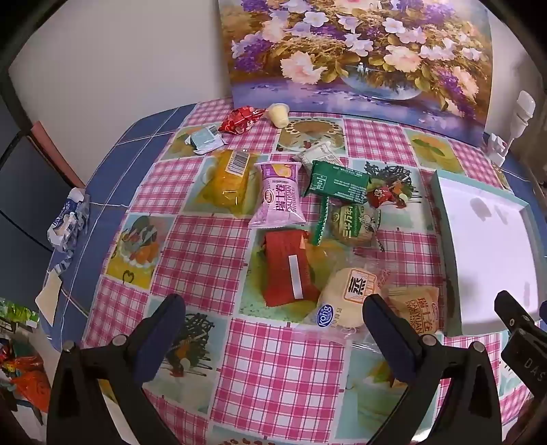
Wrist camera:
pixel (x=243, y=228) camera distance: 26.3 centimeters
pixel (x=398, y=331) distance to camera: 6.9 centimeters
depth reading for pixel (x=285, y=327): 19.9 centimeters
